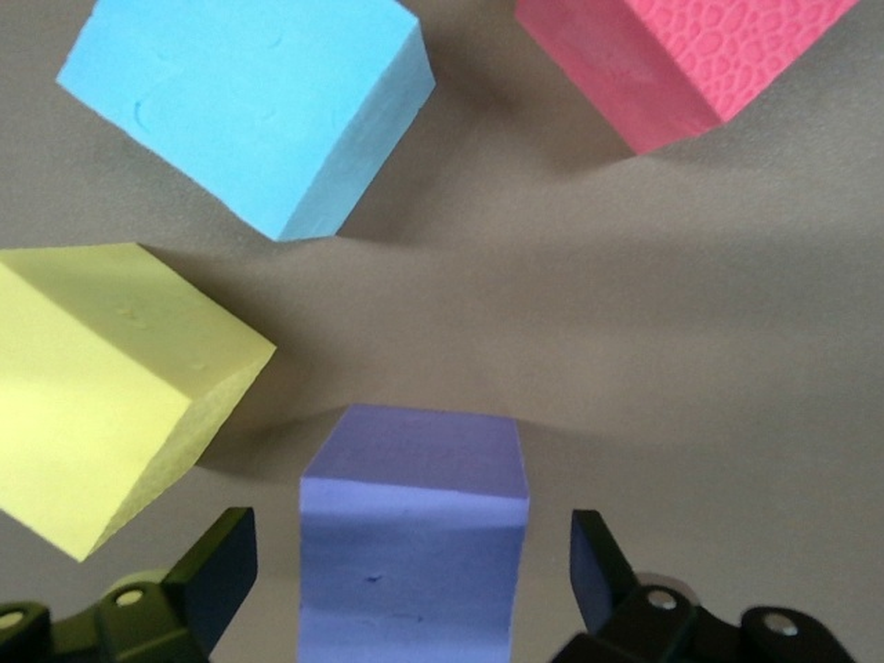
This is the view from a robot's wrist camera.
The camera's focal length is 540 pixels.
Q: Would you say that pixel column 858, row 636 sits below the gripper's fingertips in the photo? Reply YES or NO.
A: YES.
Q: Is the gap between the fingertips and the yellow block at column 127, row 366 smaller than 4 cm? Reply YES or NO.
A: NO
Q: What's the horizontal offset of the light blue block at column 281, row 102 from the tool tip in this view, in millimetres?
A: It comes to 27 mm to the left.
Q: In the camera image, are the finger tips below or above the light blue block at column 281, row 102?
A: In the camera image, the finger tips are below the light blue block at column 281, row 102.
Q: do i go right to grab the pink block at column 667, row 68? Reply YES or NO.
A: YES
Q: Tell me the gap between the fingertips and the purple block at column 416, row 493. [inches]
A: 1.4 in in a straight line.
